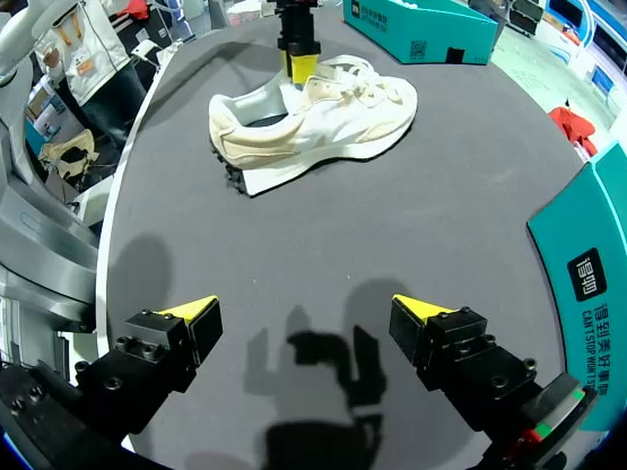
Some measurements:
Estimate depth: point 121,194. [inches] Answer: 13.1in
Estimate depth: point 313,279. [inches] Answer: 9.6in
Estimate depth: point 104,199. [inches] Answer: 25.3in
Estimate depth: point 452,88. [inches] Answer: 13.9in
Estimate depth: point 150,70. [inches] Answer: 47.8in
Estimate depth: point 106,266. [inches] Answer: 10.9in
